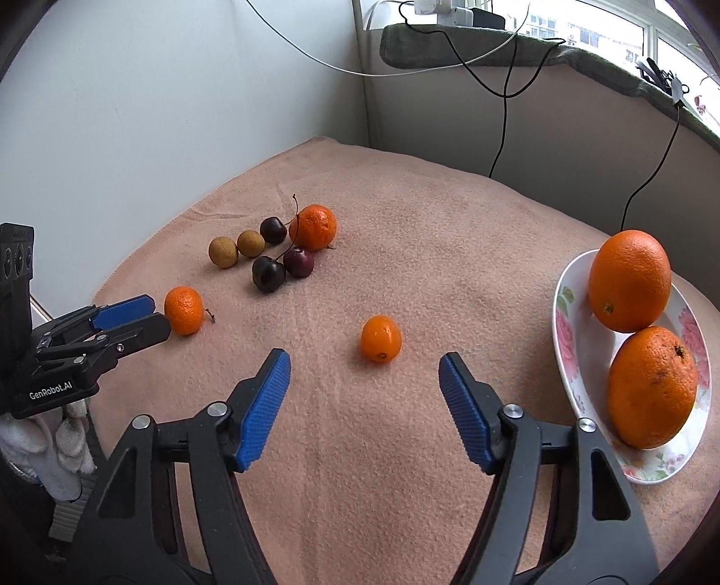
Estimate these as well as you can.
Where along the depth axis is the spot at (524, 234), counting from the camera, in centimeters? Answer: The distance between the lens and the spot at (524, 234) is 21.9 cm.
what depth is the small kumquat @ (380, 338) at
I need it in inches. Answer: The estimated depth of the small kumquat @ (380, 338) from the camera is 6.0 in.
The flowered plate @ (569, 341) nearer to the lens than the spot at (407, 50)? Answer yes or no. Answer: Yes
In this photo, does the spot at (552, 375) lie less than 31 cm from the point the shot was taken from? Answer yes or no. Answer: Yes
